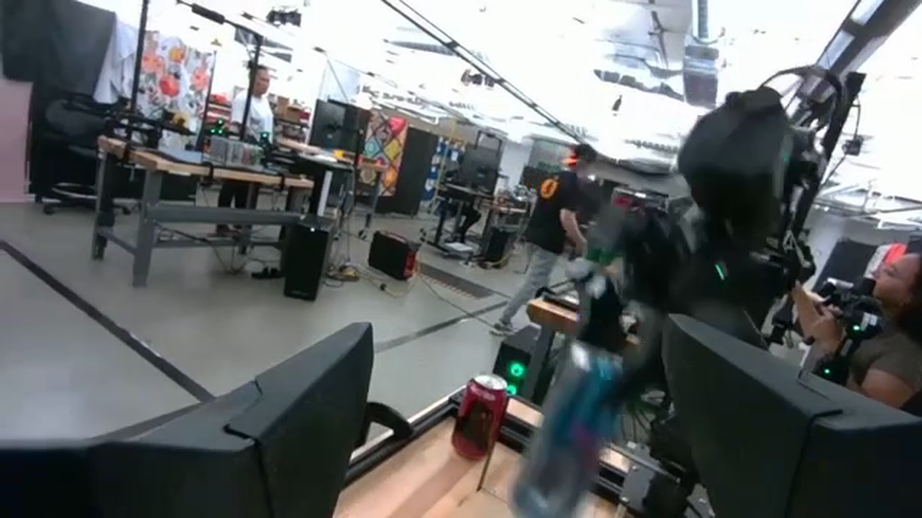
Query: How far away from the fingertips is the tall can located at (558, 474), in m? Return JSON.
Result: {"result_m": 0.270}
